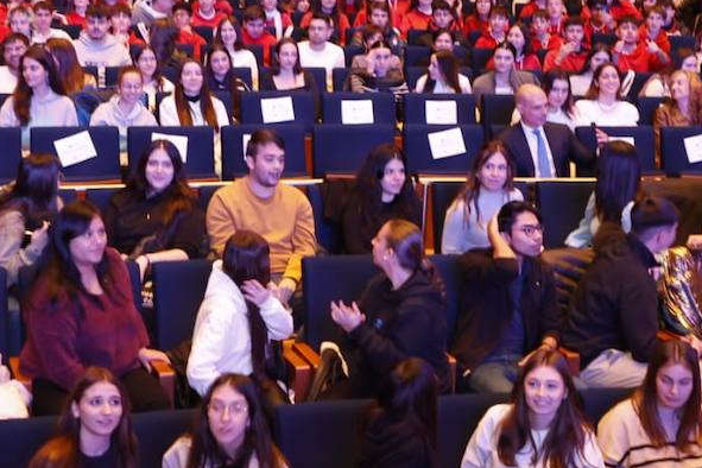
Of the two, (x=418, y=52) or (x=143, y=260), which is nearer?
(x=143, y=260)

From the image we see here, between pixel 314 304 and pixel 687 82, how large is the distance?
10.4 feet

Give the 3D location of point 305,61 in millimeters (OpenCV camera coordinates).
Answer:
(-308, -1176, 8622)

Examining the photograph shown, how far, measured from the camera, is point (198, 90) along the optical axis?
6786 mm

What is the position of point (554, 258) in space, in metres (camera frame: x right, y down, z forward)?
(0.76, 0.09, 4.82)

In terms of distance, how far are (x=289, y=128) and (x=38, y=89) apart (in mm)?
1331

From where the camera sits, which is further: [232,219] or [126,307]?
[232,219]

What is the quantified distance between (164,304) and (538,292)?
4.57ft

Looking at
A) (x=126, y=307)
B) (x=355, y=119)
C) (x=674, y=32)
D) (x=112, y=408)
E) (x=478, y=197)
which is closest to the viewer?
(x=112, y=408)

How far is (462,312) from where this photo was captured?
4.79 metres

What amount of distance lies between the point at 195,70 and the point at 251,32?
251 centimetres

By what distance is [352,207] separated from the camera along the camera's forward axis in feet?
18.0

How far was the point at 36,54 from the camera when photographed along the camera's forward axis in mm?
6524

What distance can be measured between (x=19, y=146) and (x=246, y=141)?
111 cm

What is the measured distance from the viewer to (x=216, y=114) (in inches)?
270

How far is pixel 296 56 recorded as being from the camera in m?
7.86

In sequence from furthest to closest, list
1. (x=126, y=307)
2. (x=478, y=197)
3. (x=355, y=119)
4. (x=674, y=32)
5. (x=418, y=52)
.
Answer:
(x=674, y=32) > (x=418, y=52) > (x=355, y=119) > (x=478, y=197) > (x=126, y=307)

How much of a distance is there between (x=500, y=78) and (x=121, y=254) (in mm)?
3522

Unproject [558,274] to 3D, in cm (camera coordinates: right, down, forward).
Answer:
(77, 15, 478)

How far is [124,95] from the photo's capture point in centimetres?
651

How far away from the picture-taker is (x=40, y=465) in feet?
11.0

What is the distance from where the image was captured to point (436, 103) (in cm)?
715

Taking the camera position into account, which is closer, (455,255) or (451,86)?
(455,255)
